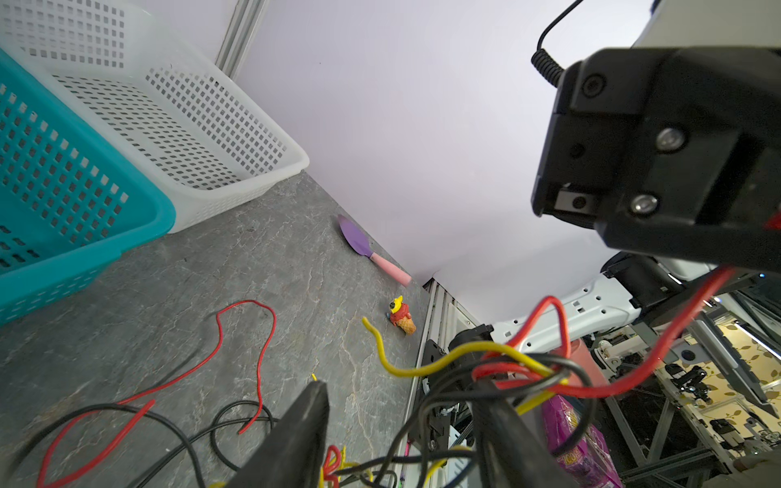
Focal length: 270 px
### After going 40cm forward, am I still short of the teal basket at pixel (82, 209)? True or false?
False

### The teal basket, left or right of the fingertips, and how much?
28.4cm left

